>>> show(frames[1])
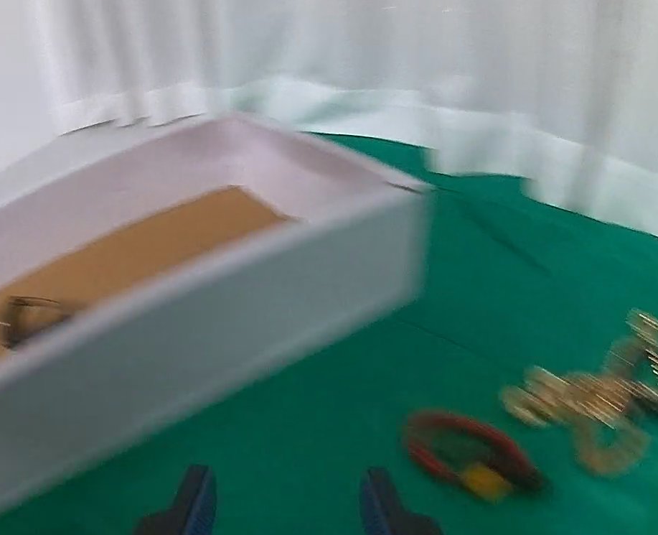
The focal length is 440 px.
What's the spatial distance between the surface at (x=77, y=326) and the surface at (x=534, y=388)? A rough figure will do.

around 12 inches

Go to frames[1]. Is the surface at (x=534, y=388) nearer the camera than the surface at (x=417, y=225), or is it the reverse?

the surface at (x=534, y=388)

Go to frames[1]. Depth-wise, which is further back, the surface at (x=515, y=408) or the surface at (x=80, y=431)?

the surface at (x=515, y=408)

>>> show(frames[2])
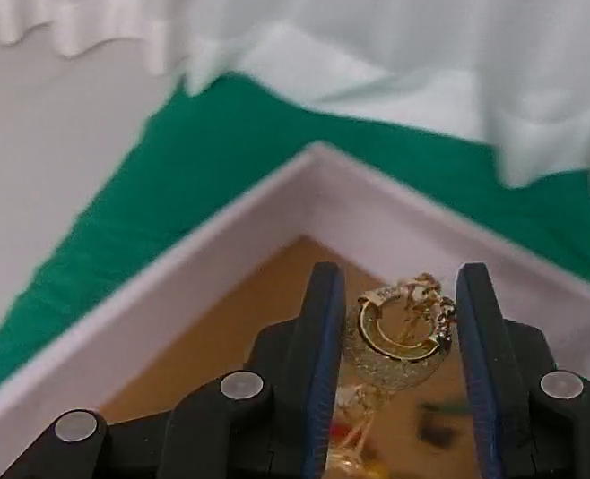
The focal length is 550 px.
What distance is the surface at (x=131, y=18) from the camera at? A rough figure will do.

around 29 inches

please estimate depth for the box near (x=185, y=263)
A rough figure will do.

around 15 inches

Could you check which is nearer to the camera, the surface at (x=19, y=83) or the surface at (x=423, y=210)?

the surface at (x=423, y=210)

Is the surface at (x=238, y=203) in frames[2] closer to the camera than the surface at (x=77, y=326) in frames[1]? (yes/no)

no

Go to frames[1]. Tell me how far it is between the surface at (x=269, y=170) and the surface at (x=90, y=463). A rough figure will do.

around 14 inches

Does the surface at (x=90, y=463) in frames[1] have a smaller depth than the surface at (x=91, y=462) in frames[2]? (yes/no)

no

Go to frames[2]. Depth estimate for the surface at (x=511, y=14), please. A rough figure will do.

around 21 inches

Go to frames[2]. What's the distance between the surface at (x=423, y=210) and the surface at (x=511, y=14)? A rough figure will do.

around 11 inches

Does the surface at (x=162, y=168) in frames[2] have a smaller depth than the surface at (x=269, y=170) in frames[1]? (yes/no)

no

